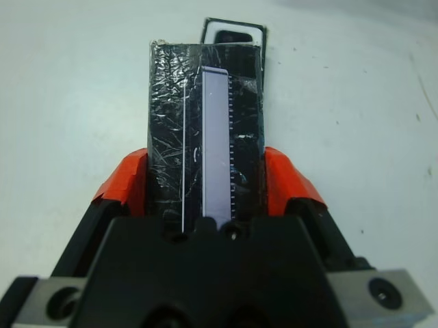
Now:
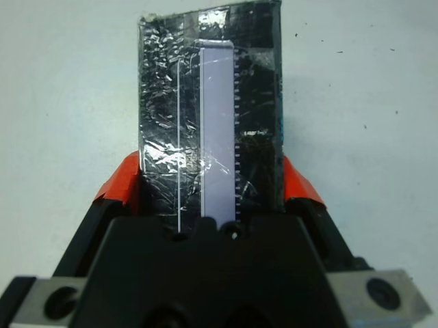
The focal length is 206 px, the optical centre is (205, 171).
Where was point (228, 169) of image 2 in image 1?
moved
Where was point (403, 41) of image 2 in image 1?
[369, 61]
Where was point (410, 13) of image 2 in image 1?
[379, 42]
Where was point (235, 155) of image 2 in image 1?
moved
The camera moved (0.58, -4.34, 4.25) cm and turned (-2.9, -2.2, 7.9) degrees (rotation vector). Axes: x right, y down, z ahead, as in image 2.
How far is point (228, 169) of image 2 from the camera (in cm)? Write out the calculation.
Match in image 1: it moved, so can't triangulate
Depth by eye ≈ 9.1 cm
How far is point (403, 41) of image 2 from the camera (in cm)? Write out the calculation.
Match in image 1: (369, 61)
Lens distortion: too large to triangulate
Depth by eye ≈ 14.3 cm
